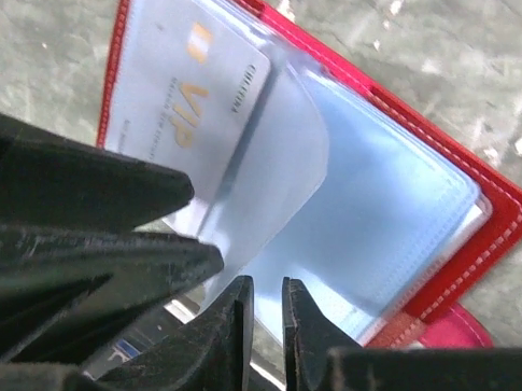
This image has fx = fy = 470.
[INFO] measured depth of the red card holder at pixel (517,210): 12.6 cm
[INFO] the red card holder at pixel (517,210) side relative to gripper (left/right): Right
[INFO] forward gripper travel left to the pale credit card: 5.5 cm
